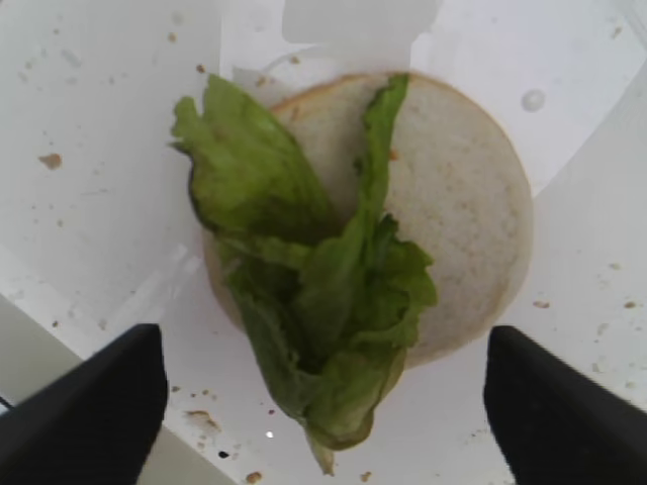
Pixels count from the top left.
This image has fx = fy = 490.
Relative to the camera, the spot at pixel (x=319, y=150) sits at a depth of 0.133m.
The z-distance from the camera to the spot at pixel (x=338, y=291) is 0.118m.
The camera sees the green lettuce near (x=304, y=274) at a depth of 0.118m.
